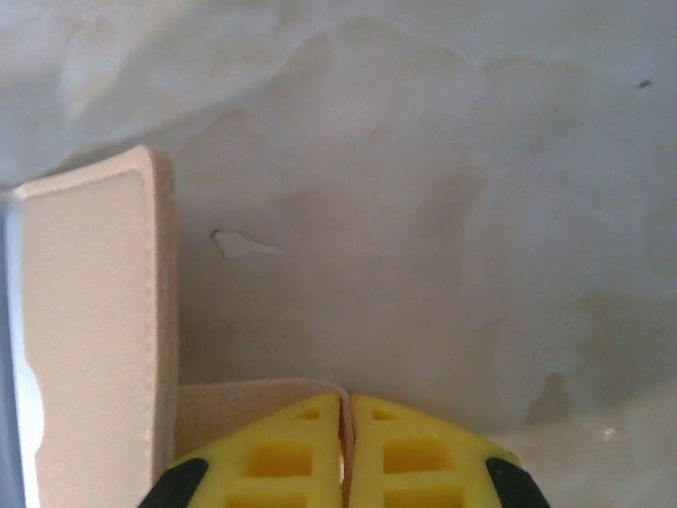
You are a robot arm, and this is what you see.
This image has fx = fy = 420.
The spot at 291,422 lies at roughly 7.6 centimeters from the camera.
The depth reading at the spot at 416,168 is 8.6 centimeters.
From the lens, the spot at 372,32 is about 8.6 centimeters away.
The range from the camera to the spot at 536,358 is 8.3 centimeters.
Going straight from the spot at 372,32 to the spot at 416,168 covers 3.0 centimeters.
